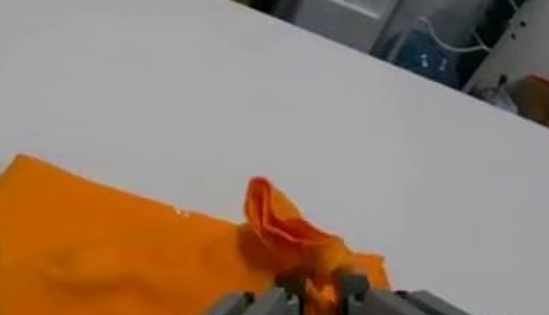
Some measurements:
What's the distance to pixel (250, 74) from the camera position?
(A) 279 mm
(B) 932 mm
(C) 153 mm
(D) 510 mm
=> D
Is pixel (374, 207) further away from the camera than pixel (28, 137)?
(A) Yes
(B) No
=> A
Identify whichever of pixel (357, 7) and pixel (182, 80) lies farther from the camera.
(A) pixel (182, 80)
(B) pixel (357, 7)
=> B
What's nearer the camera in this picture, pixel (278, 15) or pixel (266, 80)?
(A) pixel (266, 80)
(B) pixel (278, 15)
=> A
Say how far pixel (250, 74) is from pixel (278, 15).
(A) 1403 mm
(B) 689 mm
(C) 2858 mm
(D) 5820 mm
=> A
